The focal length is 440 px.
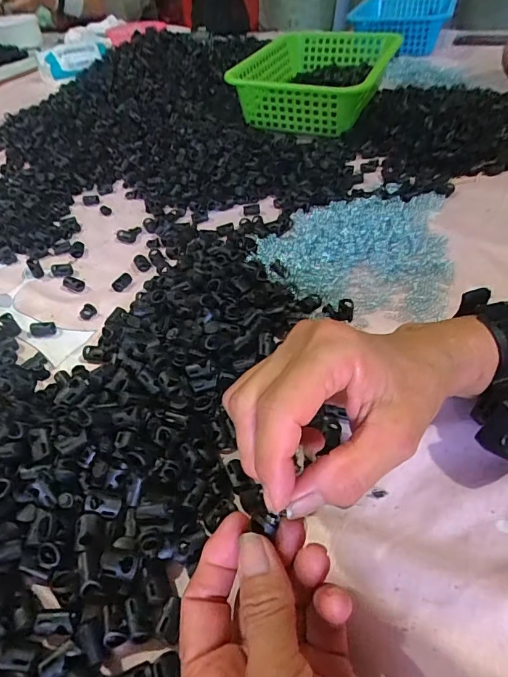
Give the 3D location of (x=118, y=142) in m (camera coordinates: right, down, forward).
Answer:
(-0.195, -0.281, 0.624)

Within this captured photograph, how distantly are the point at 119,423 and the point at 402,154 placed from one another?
0.49 metres

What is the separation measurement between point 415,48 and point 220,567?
1.03 meters

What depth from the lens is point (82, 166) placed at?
0.60m

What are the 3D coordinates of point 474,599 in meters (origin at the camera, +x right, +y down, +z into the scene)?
(0.111, 0.131, 0.219)

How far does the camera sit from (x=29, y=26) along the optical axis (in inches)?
49.69

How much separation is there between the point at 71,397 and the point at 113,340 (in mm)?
60

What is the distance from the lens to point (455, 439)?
0.29 meters

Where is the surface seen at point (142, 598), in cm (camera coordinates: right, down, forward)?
(-5.8, 13.6, 22.7)

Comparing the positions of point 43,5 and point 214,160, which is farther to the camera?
point 43,5

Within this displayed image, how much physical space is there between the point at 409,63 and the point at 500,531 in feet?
2.94

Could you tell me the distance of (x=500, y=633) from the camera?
0.21 meters

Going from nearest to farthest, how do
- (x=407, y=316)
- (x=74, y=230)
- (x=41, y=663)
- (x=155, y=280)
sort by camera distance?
(x=41, y=663), (x=407, y=316), (x=155, y=280), (x=74, y=230)

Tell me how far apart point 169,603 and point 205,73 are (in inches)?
30.62

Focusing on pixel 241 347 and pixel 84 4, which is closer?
pixel 241 347

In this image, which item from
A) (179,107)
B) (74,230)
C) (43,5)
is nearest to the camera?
(74,230)

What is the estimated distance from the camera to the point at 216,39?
3.351 feet

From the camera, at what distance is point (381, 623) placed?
217 millimetres

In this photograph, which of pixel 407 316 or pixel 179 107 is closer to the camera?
pixel 407 316

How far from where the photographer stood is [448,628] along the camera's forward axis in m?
0.21

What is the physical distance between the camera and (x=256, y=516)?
0.20 meters

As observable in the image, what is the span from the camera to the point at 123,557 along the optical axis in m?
0.23

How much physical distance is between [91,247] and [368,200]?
314 mm
